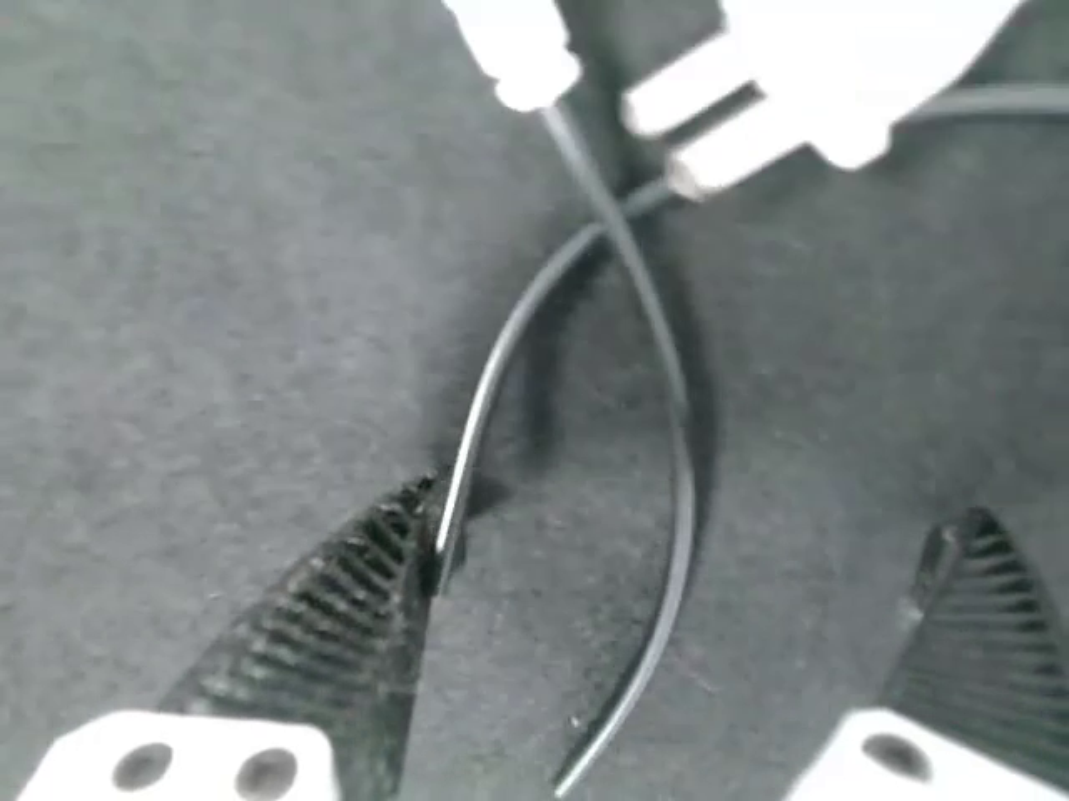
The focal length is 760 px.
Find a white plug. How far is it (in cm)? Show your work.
Location: (841, 67)
Edge pixels: (623, 115), (983, 48)
Size in pixels = √((983 − 623)² + (115 − 48)²) = 366 px
Real size ≈ 4.2 cm
Distance from the camera = focal length × real size / size in pixels = 760 × 4.2 / 366 = 8.7 cm
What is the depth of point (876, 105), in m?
0.085
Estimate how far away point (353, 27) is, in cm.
9.1
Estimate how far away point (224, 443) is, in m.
0.115
